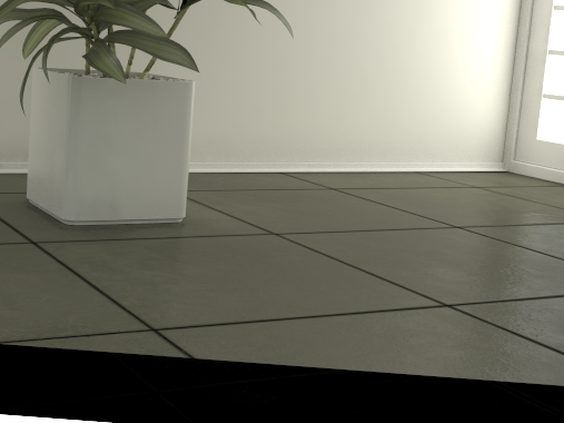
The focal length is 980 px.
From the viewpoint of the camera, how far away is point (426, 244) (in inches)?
97.2

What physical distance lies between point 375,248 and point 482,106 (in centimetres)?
177

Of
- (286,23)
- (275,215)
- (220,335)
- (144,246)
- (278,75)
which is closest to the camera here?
(220,335)

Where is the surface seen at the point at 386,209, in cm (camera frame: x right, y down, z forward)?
(30, -1, 291)

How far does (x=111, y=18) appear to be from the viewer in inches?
83.8

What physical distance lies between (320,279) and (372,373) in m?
0.28

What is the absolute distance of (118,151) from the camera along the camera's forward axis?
2.32 m

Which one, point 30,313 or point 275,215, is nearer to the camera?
point 30,313

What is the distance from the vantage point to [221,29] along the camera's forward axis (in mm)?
3277

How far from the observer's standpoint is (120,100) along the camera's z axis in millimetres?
2292

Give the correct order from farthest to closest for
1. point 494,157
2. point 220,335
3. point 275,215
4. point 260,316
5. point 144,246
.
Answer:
point 494,157 → point 275,215 → point 144,246 → point 260,316 → point 220,335

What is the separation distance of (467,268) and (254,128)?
1349 mm

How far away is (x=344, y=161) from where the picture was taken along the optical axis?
3.66 m

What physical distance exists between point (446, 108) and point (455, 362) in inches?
94.7

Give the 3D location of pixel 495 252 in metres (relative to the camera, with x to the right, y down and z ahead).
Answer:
(0.51, 0.10, 2.45)

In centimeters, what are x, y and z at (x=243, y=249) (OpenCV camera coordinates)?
(-9, 9, 221)

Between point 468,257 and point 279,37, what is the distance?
52.6 inches

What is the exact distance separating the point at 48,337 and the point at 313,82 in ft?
7.16

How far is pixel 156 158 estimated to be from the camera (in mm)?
2373

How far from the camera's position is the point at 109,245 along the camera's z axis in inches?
83.9

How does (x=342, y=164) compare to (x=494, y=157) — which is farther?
(x=494, y=157)

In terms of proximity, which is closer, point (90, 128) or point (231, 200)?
point (90, 128)

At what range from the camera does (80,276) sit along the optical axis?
1854 millimetres
